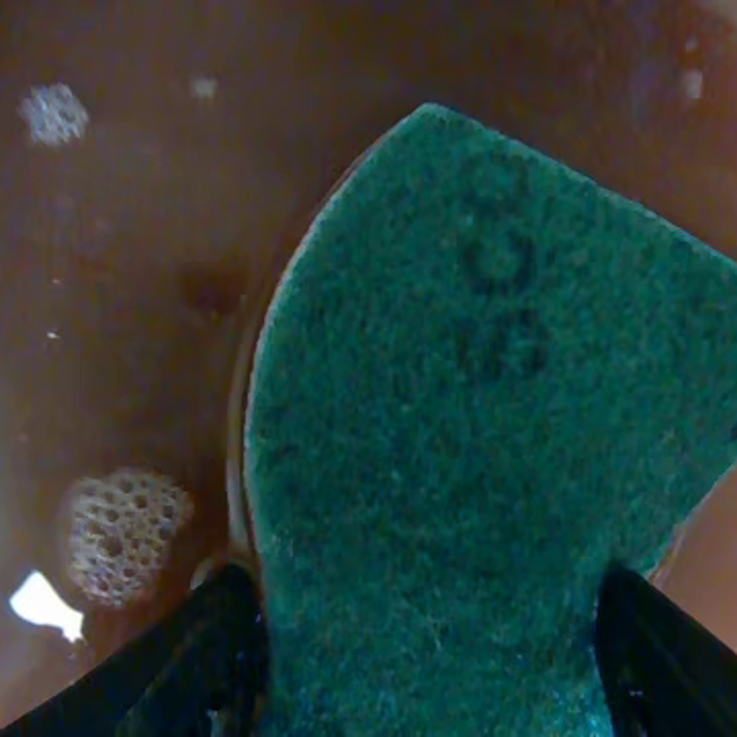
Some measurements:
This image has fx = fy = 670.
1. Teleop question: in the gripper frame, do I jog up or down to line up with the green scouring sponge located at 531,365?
up
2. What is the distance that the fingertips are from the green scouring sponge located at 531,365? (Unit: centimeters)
3.8
